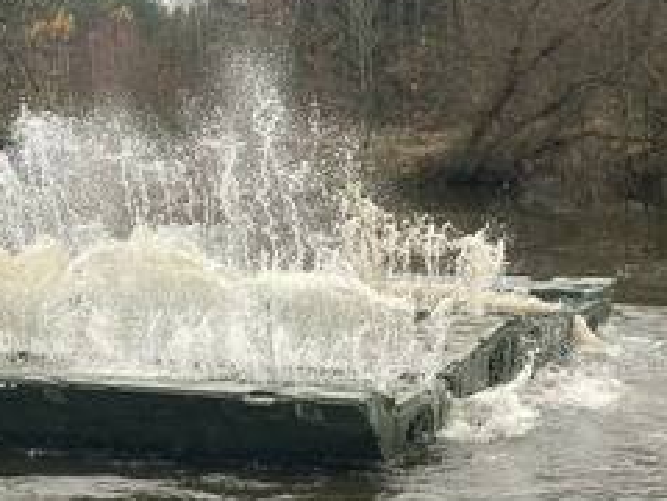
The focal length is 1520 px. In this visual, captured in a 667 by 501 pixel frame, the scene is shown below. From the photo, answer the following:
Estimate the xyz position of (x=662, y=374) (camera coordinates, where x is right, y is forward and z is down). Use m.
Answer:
(2.43, 11.98, 0.92)

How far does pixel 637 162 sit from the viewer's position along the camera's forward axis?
32.7m

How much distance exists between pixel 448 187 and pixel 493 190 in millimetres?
1050

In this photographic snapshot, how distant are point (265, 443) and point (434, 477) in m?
0.98

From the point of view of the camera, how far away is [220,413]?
8746 mm

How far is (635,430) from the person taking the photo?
33.0 ft

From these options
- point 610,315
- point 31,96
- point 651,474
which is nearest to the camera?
point 651,474

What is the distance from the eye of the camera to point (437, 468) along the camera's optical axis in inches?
358

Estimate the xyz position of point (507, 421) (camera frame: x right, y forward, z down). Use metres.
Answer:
(1.09, 10.14, 1.10)

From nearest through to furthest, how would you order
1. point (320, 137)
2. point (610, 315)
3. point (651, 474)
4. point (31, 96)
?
point (651, 474) < point (610, 315) < point (31, 96) < point (320, 137)

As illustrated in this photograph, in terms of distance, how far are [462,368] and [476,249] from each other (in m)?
2.62

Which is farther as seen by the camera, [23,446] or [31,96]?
[31,96]

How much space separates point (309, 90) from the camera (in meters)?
42.3

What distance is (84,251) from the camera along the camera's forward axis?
1099 centimetres

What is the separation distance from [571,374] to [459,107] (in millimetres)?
23821

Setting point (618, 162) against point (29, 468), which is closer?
point (29, 468)

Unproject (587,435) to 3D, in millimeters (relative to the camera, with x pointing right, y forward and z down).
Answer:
(1555, 9887, 1147)

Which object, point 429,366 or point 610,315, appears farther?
point 610,315

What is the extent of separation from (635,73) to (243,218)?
11470mm

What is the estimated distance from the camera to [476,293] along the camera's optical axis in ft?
39.4

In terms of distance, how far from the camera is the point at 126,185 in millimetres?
27357

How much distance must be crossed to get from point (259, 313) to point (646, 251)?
12874 mm

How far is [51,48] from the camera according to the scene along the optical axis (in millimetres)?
47416
